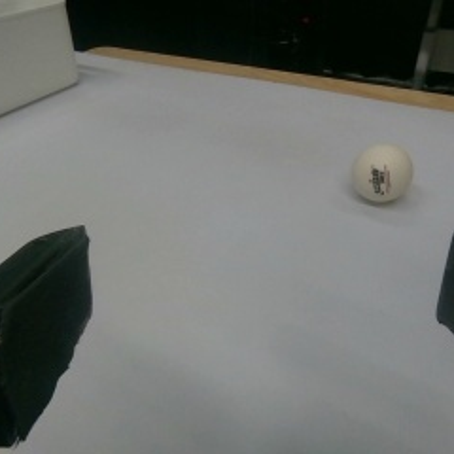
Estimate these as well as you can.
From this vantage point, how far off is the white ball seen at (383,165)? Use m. 0.268 meters
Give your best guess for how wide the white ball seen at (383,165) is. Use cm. 3.7 centimeters
